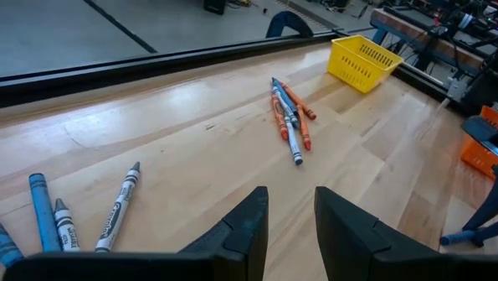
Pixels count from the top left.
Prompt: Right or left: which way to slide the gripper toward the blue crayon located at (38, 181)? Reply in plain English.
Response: Compared with the jaws, the blue crayon located at (38, 181) is off to the left.

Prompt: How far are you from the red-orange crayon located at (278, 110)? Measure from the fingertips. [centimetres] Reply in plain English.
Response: From the end effector fingertips to the red-orange crayon located at (278, 110) it is 25.8cm.

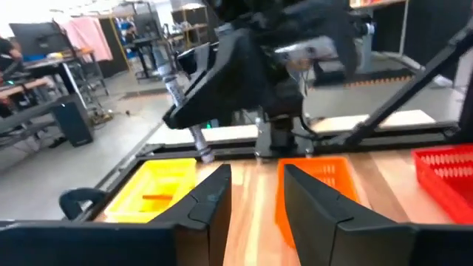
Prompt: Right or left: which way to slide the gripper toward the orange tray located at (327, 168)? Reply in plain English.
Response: Compared with the jaws, the orange tray located at (327, 168) is off to the right.

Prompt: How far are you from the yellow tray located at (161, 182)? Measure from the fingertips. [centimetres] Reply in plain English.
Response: From the end effector fingertips to the yellow tray located at (161, 182) it is 44.9cm.

